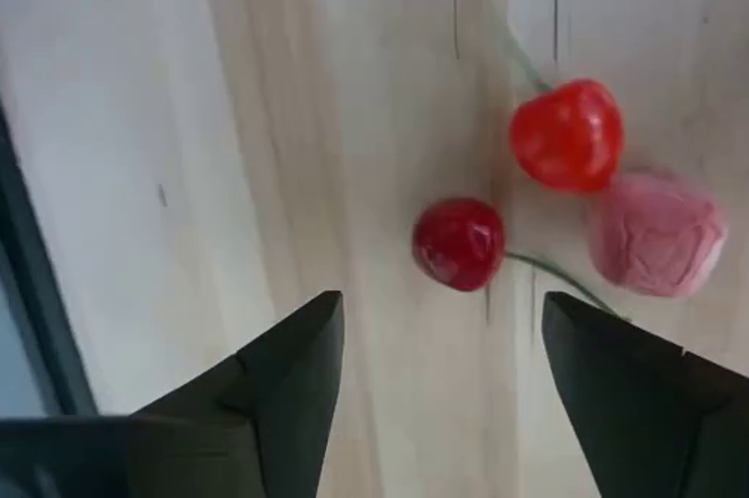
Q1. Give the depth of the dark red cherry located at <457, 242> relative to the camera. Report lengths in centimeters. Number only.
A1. 12

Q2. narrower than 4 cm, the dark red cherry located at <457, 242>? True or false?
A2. true

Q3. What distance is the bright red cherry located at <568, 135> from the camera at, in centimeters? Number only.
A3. 10

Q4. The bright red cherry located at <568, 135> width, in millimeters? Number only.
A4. 24

